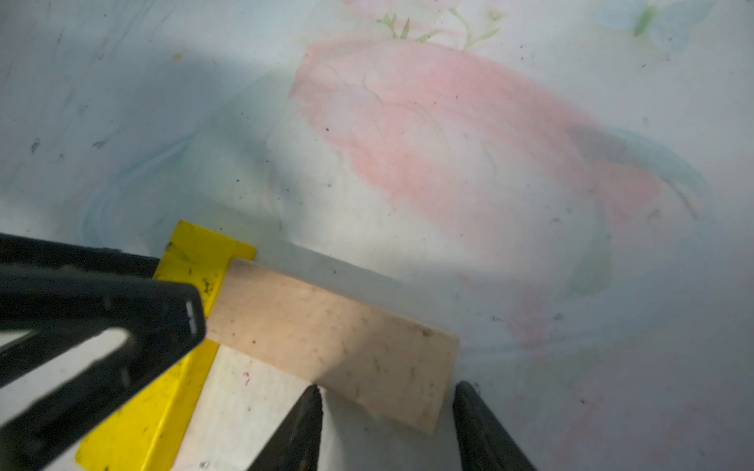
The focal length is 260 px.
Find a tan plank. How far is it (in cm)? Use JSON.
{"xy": [383, 358], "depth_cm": 8.9}
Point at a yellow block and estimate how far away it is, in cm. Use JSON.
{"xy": [134, 442], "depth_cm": 9.5}
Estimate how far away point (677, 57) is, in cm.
11.5
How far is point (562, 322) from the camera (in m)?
0.099
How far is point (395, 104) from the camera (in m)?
0.126
